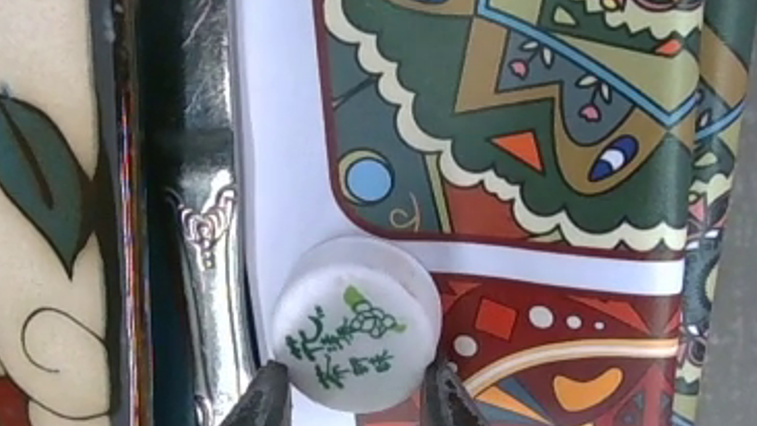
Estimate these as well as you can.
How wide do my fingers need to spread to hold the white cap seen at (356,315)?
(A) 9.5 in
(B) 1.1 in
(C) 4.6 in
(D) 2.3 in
(B) 1.1 in
